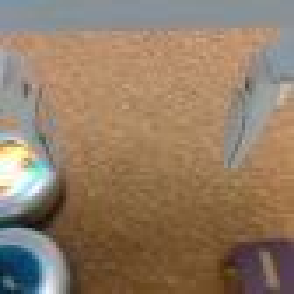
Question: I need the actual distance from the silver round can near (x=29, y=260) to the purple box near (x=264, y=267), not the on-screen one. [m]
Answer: roughly 0.127 m

